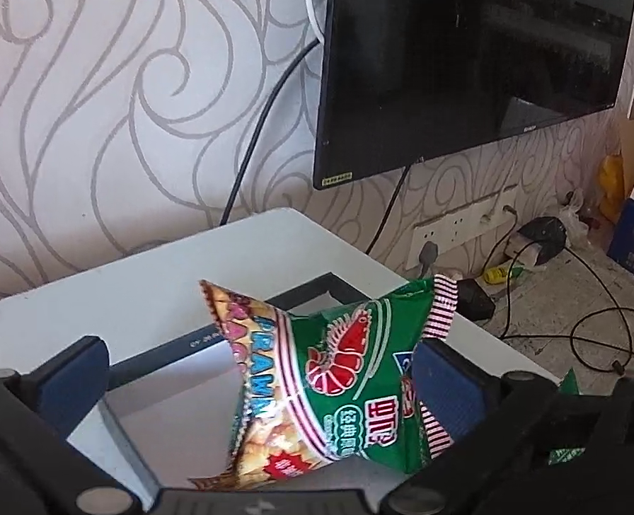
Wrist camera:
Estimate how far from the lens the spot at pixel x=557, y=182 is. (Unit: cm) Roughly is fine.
~123 cm
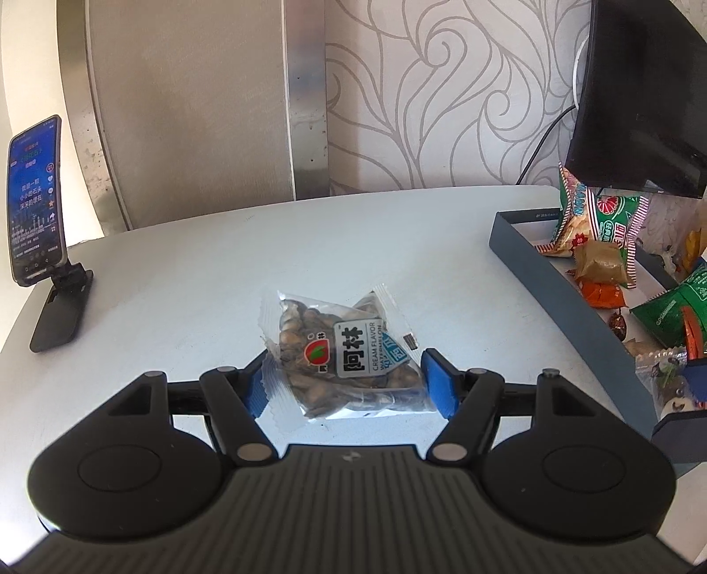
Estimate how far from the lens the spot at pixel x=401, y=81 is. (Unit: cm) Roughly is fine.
~44 cm
